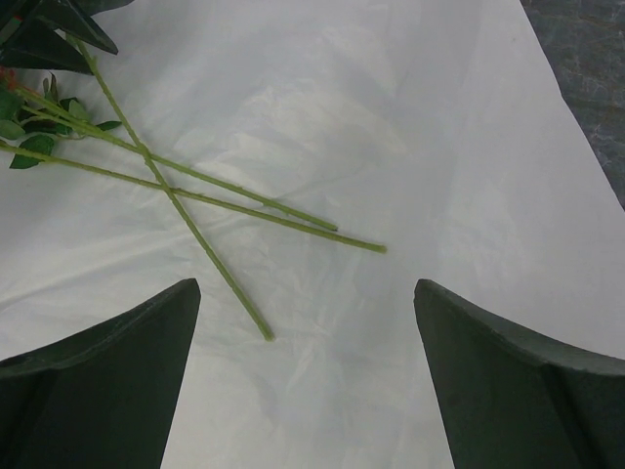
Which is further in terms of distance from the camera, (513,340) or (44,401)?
(513,340)

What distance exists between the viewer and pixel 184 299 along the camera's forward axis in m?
0.13

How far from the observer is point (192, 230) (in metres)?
0.33

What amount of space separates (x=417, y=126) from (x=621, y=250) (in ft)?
0.62

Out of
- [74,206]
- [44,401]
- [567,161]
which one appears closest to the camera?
[44,401]

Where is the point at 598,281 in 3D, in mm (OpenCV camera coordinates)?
(224, 36, 294)

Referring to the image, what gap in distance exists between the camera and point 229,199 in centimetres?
33.0

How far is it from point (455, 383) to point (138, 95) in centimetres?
37.2

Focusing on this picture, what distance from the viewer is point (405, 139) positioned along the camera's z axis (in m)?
0.33

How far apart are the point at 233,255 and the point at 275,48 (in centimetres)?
20.2

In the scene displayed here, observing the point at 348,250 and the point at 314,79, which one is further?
the point at 314,79

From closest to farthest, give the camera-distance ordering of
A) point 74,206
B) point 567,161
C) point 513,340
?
point 513,340 → point 567,161 → point 74,206

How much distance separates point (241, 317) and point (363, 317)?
9.8 cm

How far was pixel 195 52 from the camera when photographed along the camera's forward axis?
369mm

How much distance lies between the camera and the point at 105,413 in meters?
0.08

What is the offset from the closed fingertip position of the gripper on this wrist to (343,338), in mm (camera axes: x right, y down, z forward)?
(28, 60, 152)

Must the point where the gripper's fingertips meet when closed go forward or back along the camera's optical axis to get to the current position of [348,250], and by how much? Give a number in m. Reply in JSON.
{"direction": "forward", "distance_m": 0.166}

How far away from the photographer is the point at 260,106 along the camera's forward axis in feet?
1.14

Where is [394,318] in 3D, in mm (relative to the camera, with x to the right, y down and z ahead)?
(66, 65, 301)

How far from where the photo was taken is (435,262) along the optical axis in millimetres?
308

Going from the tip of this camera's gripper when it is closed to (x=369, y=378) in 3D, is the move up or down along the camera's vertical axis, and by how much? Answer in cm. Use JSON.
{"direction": "down", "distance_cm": 8.9}

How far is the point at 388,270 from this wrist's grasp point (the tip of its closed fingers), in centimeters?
17.3

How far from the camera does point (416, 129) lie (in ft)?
1.08

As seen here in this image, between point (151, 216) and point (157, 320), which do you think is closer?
point (157, 320)

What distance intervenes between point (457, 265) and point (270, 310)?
15.5 centimetres

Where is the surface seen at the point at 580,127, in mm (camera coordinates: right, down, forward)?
(231, -92, 323)

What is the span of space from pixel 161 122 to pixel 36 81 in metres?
0.14
